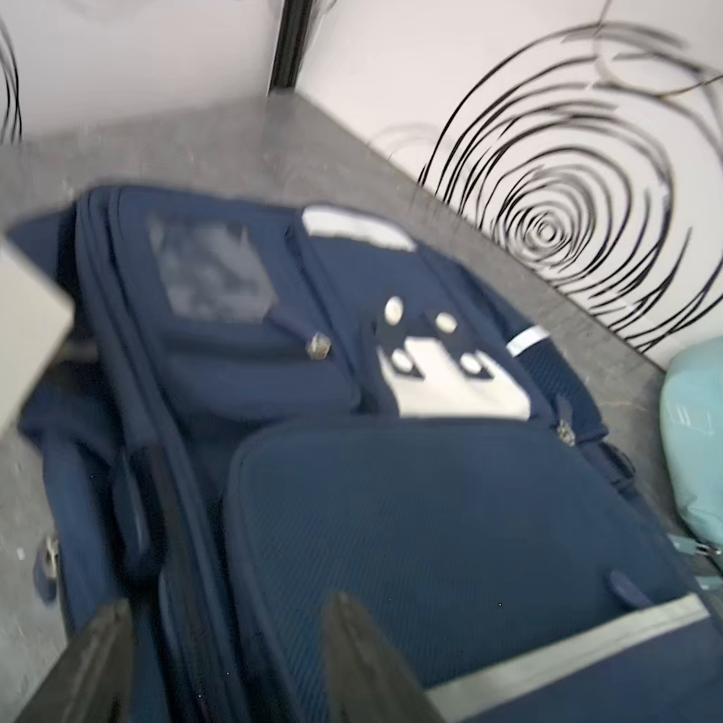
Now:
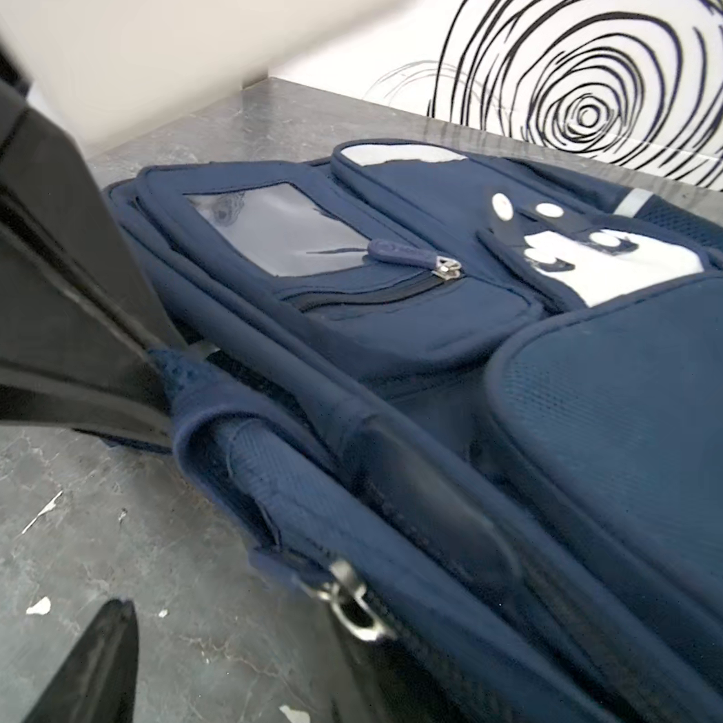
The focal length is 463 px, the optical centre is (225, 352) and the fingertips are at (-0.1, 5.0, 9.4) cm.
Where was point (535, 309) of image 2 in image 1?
[354, 402]
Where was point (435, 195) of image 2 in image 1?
[356, 279]
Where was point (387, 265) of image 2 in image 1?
[275, 328]
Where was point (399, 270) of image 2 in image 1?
[282, 336]
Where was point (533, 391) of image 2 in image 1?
[266, 465]
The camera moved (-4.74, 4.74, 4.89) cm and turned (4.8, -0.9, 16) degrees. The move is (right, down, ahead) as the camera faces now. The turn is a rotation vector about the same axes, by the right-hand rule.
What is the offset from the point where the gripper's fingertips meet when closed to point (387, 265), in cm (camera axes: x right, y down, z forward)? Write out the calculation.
In image 1: (275, 328)
Lens distortion: small
Without the rotation = (275, 328) rotated by (-4.8, 0.9, -16) degrees = (279, 352)
Shift in x = 279 - 387 = -108 px
Pixels from centre = 279 - 225 = 54 px
Depth = (focal length * move right - pixels from centre * move ahead) / shift = (463 * (-4.74) - 54 * 4.89) / (-108) = (-2194.62 - 264.06) / (-108) = -2458.68 / (-108) = 22.8 cm
Right of the camera ≈ 8.0 cm
Down from the camera ≈ -4.0 cm
From the fingertips = (right, down, depth) - fingertips = (8.0, -4.0, 22.8) - (-0.1, 5.0, 9.4) = (8.1, -9.0, 13.4) cm
Would the fingertips close on that exact spot? no
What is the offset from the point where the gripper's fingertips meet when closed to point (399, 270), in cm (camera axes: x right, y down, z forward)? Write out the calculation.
In image 1: (282, 336)
Lens distortion: small
Without the rotation = (282, 336) rotated by (-4.8, 0.9, -16) degrees = (288, 358)
Shift in x = 288 - 399 = -111 px
Pixels from centre = 288 - 225 = 63 px
Depth = (focal length * move right - pixels from centre * move ahead) / shift = (463 * (-4.74) - 63 * 4.89) / (-111) = (-2194.62 - 308.07) / (-111) = -2502.69 / (-111) = 22.5 cm
Right of the camera ≈ 8.5 cm
Down from the camera ≈ -3.7 cm
From the fingertips = (right, down, depth) - fingertips = (8.5, -3.7, 22.5) - (-0.1, 5.0, 9.4) = (8.6, -8.7, 13.1) cm
Would the fingertips close on that exact spot? no
